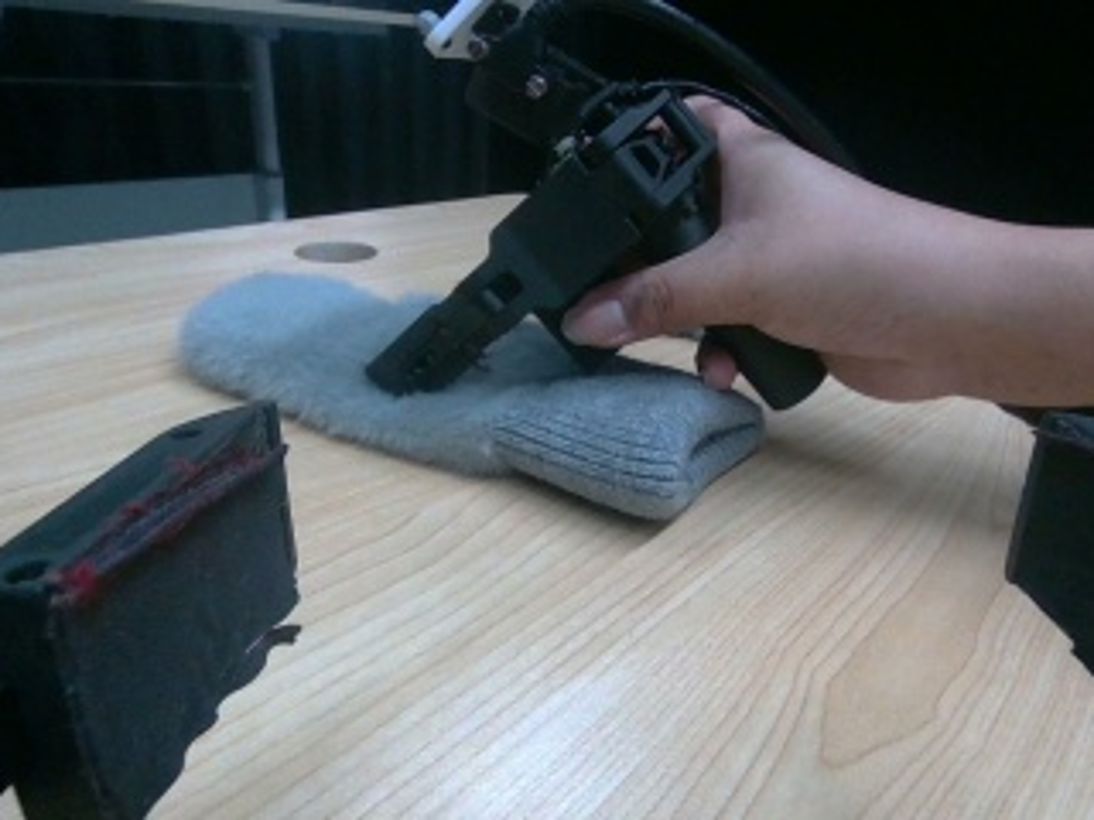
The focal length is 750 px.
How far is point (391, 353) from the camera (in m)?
0.254
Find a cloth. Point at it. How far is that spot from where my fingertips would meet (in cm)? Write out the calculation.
Where the fingertips would meet: at (644, 459), depth ≈ 11.4 cm
Cloth: at (623, 435), depth ≈ 21.9 cm
Forward = object depth − fingertip depth = 21.9 − 11.4 = 10.5 cm
Right of the fingertips ≈ 0.3 cm
Down from the fingertips ≈ 0.0 cm
Straight-line distance = √(forward² + right² + down²) = √(10.5² + 0.3² + 0.0²) = 10.5 cm
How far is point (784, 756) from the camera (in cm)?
15.7
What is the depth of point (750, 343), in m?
0.246
